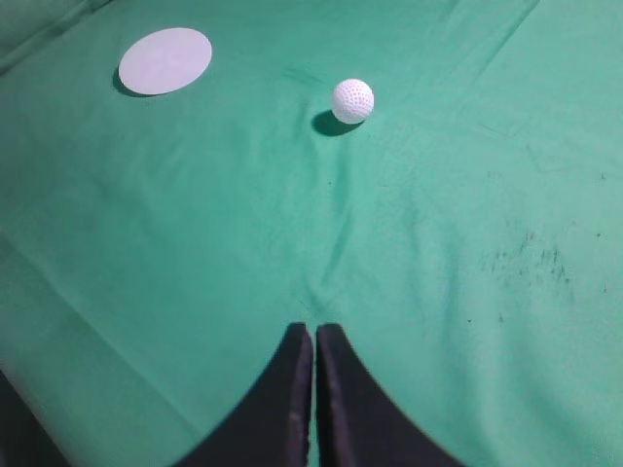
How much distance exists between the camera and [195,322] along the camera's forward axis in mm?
360

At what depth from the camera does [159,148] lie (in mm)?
507

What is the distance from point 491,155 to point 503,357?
172mm

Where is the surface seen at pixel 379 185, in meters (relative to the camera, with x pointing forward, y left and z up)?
(0.402, -0.055, 0.026)

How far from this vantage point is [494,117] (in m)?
0.419

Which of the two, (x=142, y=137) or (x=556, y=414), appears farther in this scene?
(x=142, y=137)

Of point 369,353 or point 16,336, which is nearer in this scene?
point 369,353

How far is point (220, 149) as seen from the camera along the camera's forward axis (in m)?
0.483

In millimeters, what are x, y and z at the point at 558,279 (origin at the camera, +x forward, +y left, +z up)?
(315, -160, -42)

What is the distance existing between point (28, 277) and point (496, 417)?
396 mm

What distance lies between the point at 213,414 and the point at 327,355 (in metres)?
0.247

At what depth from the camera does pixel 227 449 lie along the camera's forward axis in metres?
0.065

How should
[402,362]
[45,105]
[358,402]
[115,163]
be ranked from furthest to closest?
[45,105], [115,163], [402,362], [358,402]

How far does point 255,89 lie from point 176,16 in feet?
0.836

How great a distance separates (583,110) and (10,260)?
0.526m

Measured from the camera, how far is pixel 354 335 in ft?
1.060

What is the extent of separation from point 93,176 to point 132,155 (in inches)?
1.76

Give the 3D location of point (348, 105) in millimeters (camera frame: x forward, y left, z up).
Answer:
(428, -32, 99)

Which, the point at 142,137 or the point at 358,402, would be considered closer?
the point at 358,402

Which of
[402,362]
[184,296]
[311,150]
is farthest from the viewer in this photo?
[311,150]

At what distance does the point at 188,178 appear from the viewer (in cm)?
46.6

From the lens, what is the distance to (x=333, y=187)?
0.414 metres

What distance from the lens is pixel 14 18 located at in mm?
688
